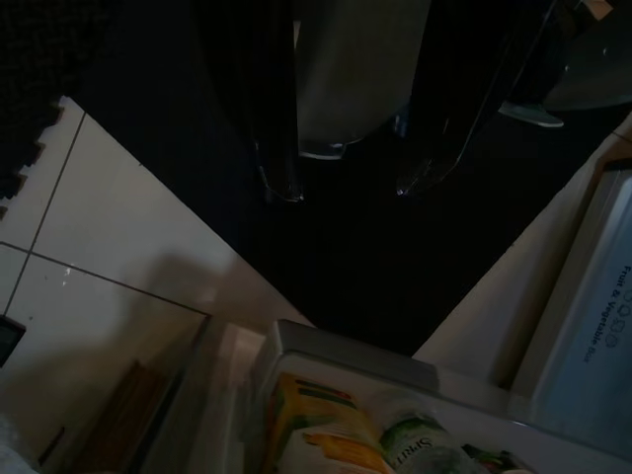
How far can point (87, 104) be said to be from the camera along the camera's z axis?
54.6 cm

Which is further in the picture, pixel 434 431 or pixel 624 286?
pixel 624 286

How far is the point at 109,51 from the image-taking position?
54.4 centimetres

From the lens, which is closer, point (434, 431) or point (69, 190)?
point (434, 431)

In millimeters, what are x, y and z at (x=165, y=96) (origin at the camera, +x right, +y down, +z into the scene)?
(-224, -218, 567)

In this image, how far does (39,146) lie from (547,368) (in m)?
0.835

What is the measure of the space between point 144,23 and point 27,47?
15.5 centimetres

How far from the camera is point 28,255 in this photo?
554mm

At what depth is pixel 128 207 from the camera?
0.573 m

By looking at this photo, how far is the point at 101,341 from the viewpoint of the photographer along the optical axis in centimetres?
57.6

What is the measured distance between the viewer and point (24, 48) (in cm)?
47.0

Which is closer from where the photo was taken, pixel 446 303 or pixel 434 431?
pixel 434 431

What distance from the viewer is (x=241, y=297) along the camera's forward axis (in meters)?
0.608

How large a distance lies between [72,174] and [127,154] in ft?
0.270

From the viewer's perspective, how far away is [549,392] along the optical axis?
60.1cm

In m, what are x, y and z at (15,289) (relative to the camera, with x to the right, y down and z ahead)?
(-0.438, 0.066, 0.553)

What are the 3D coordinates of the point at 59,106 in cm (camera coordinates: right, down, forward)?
(-36.3, -19.4, 53.8)

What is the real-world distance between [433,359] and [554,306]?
0.221 m

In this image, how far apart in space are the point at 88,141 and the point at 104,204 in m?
0.092

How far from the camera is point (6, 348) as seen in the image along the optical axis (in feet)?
1.776

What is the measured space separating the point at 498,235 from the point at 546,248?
0.096 meters
